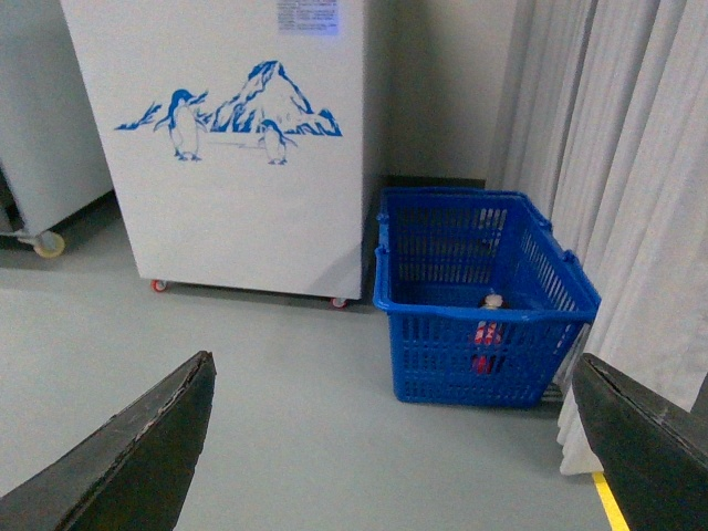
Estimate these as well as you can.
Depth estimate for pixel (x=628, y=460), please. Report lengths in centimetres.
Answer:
about 8.3 centimetres
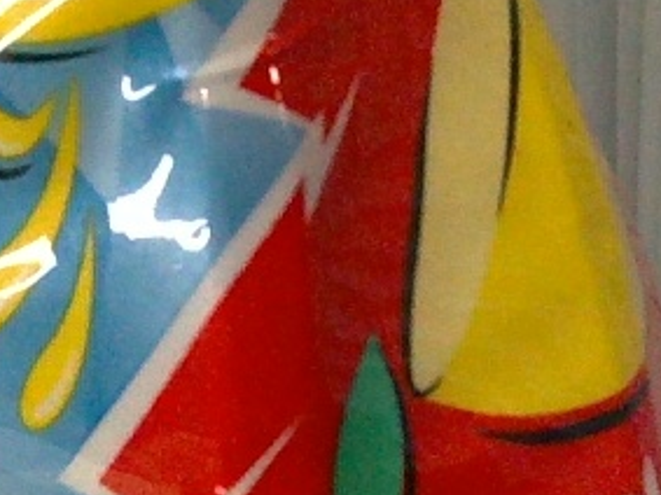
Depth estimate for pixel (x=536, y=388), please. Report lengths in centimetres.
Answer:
about 6.5 centimetres
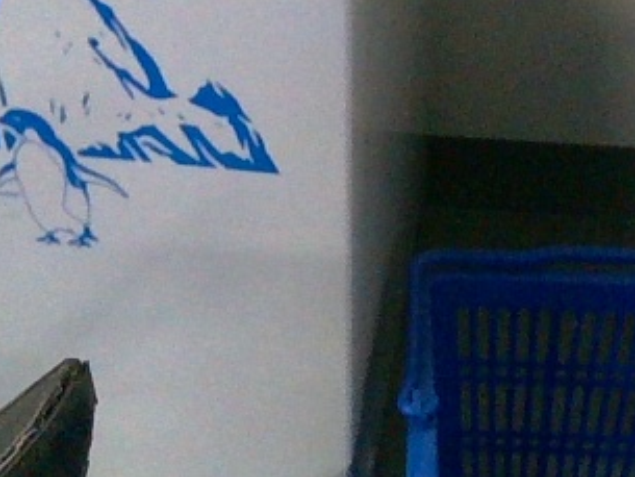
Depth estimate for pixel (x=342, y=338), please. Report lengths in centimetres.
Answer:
about 50.2 centimetres
